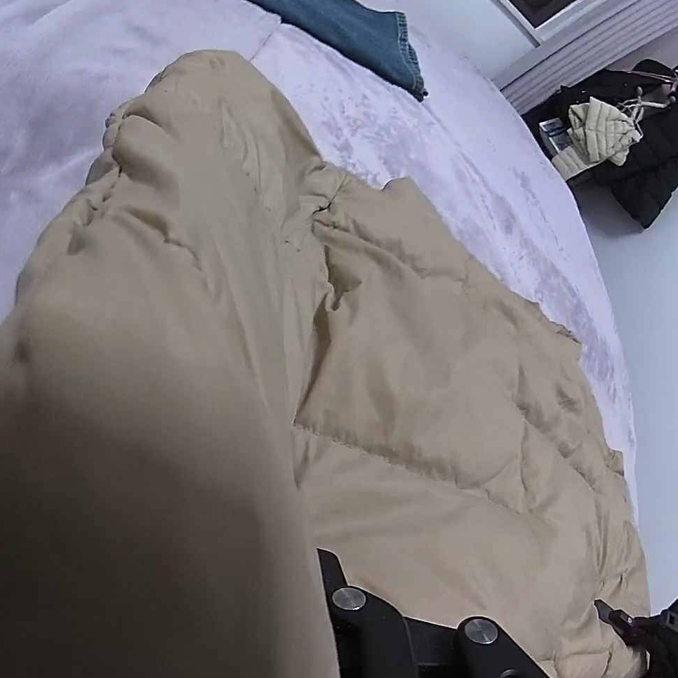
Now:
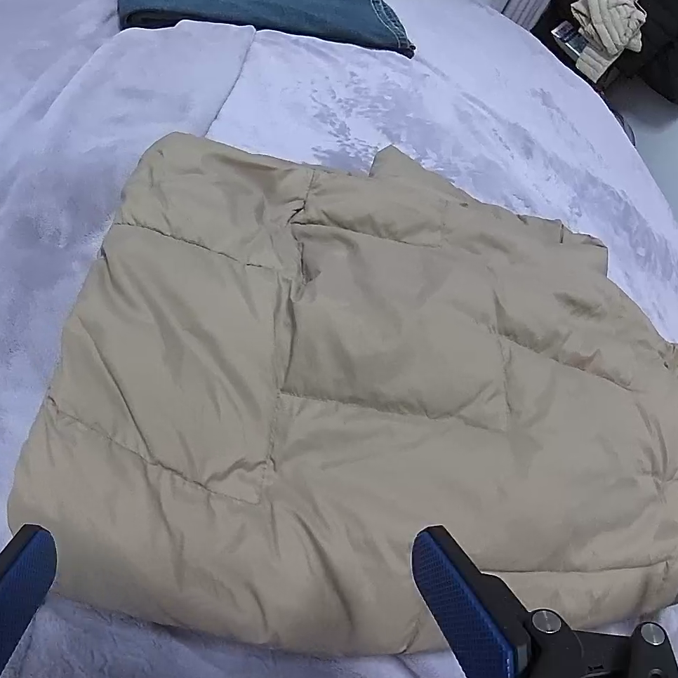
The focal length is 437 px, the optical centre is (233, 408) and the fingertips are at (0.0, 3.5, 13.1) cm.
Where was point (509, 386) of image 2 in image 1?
[525, 465]
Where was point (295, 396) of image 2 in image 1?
[312, 433]
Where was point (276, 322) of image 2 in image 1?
[307, 329]
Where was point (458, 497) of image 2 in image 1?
[497, 585]
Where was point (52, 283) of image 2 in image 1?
out of view
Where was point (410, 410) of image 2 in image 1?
[442, 476]
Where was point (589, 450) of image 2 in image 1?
[581, 543]
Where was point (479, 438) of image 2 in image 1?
[503, 517]
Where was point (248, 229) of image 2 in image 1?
[291, 202]
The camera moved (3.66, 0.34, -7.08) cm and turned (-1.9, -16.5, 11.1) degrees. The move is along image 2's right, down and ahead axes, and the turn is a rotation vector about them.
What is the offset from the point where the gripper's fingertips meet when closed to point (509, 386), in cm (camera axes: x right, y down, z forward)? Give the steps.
Match in image 1: (525, 465)
Lens distortion: too large to triangulate
Depth ≈ 19.4 cm
Right of the camera ≈ 14.4 cm
Down from the camera ≈ -1.2 cm
From the fingertips = (right, down, depth) - fingertips = (14.4, -1.2, 19.4) - (0.0, 3.5, 13.1) = (14.4, -4.7, 6.3) cm
Is that point where the fingertips would close? no
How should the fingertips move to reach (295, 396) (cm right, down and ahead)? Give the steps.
Match in image 1: (312, 433)
Lens distortion: small
Without the rotation = (312, 433) rotated by (1.9, 16.5, -11.1) degrees = (455, 390)
Shift in x = 455 - 295 = 160 px
Pixels from centre = 455 - 233 = 222 px
Depth = (focal length × move right - pixels from centre × move ahead) / shift = (437 × 3.66 - 222 × (-7.08)) / 160 = (1599.42 - (-1571.76)) / 160 = 3171.18 / 160 = 19.8 cm
Right of the camera = (x - centre x) × depth / focal length = (295 - 233) × 19.8 / 437 = 2.8 cm
Down from the camera = (y - centre y) × depth / focal length = (396 - 408) × 19.8 / 437 = -0.5 cm
From the fingertips = (right, down, depth) - fingertips = (2.8, -0.5, 19.8) - (0.0, 3.5, 13.1) = (2.8, -4.0, 6.7) cm
Is that point where the fingertips would close? no
